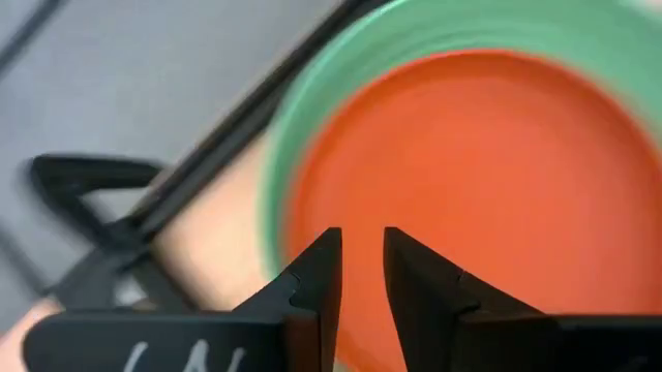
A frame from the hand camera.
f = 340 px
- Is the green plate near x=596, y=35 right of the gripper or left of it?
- Right.
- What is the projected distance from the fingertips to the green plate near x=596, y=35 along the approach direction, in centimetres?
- 8.9 cm.
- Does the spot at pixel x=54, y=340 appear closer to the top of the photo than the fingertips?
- No.
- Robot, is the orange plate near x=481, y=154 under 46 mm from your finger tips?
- No.
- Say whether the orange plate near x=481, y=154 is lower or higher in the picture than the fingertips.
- Higher.
